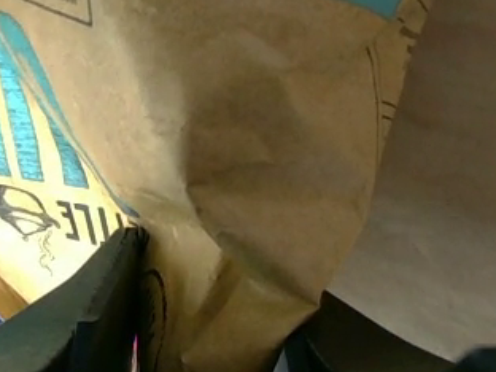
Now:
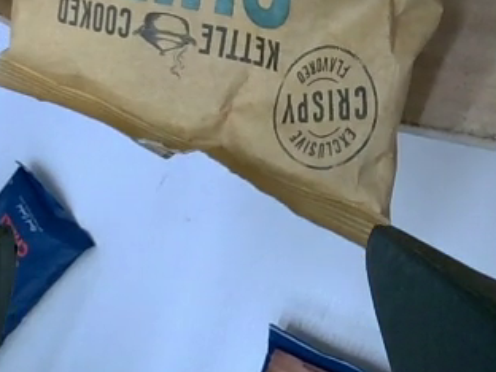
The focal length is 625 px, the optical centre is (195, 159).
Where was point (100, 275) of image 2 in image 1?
hidden
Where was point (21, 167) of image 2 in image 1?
hidden
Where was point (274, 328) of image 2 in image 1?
out of view
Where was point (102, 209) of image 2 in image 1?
hidden
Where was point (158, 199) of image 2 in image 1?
hidden
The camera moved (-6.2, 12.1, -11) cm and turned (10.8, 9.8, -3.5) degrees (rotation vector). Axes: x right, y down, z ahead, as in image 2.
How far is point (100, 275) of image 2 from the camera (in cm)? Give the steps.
Match in image 1: hidden, so can't triangulate
Estimated depth ≈ 57.7 cm
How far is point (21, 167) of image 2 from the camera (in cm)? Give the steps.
Match in image 1: hidden, so can't triangulate
Estimated depth ≈ 64.9 cm
